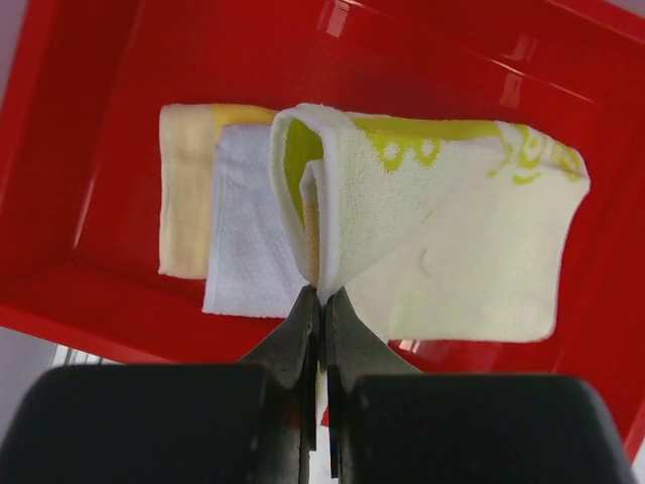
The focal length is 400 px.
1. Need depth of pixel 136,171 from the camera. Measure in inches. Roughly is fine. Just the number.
11
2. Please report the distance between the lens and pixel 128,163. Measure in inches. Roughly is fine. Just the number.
11
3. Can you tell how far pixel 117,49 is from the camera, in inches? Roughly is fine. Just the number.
10
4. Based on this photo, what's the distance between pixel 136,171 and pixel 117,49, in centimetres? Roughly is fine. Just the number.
8
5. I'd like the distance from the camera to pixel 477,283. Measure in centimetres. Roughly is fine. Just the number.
25
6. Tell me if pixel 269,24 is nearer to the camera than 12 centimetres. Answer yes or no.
No.
